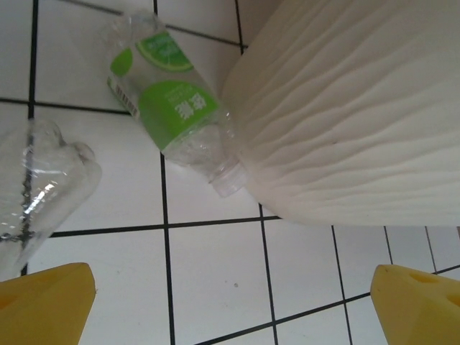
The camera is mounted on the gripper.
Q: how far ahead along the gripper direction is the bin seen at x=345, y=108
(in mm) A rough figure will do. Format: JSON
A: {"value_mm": 87}
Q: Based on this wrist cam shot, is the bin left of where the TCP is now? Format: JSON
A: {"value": false}
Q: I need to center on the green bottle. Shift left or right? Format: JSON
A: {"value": "left"}
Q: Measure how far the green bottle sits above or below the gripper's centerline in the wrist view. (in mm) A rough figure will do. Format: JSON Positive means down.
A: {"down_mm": -17}
